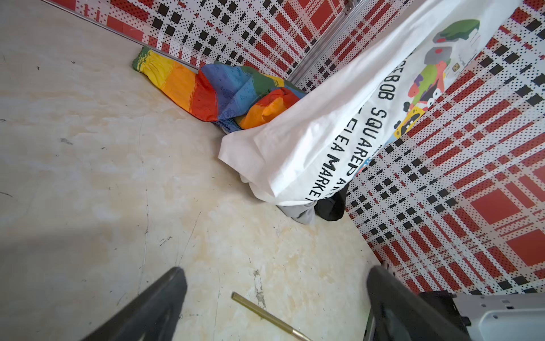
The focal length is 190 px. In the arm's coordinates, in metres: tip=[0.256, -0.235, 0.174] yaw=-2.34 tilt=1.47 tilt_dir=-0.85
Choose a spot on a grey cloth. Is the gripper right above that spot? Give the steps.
Grey cloth: at (299, 212)
Going straight down, the gripper lands: below the image
Error right in the image ≈ 0.184 m
Error up in the image ≈ 0.257 m
Image right, in the arm's axes = (cos(yaw), sin(yaw)) = (cos(-2.34), sin(-2.34)) = (-0.696, -0.718)
Image up, in the arm's axes = (-sin(yaw), cos(yaw)) = (0.718, -0.696)
Move = error right × image right + error up × image up = 0.184 × (-0.696, -0.718) + 0.257 × (0.718, -0.696) = (0.056, -0.311) m
Goal = tip + move = (0.256, -0.235) + (0.056, -0.311) = (0.312, -0.546) m
Length of the move = √(0.056² + (-0.311)²) = 0.316 m
Lined up (within 0.02 m)? 0.316 ≥ 0.02, so no
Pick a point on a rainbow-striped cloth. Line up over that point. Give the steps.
Rainbow-striped cloth: at (235, 97)
Going straight down, the gripper lands: below the image
Error right in the image ≈ -0.054 m
Error up in the image ≈ 0.368 m
Image right, in the arm's axes = (cos(yaw), sin(yaw)) = (cos(-2.34), sin(-2.34)) = (-0.696, -0.718)
Image up, in the arm's axes = (-sin(yaw), cos(yaw)) = (0.718, -0.696)
Move = error right × image right + error up × image up = -0.054 × (-0.696, -0.718) + 0.368 × (0.718, -0.696) = (0.302, -0.217) m
Goal = tip + move = (0.256, -0.235) + (0.302, -0.217) = (0.558, -0.452) m
Length of the move = √(0.302² + (-0.217)²) = 0.372 m
Lined up before moving (within 0.02 m)? 0.372 ≥ 0.02, so no
